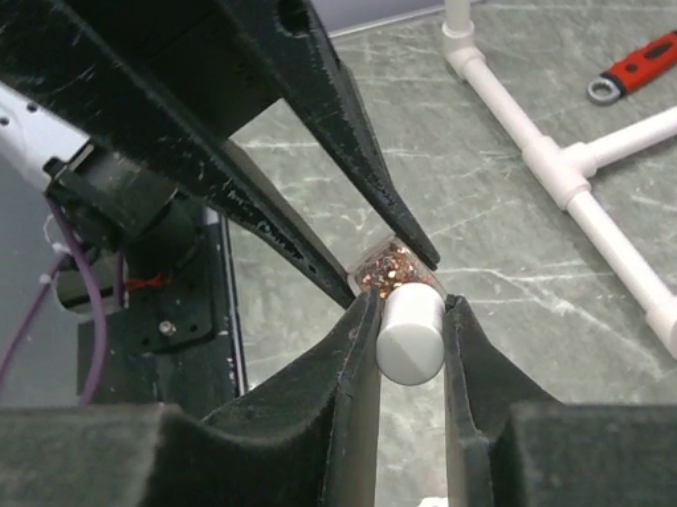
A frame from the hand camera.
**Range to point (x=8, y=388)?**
About 522 mm.

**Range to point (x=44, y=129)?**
About 412 mm.

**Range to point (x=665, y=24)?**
About 586 mm.

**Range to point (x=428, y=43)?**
About 641 mm.

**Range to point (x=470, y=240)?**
About 501 mm.

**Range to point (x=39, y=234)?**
About 600 mm.

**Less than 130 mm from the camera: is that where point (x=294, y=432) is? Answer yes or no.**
Yes.

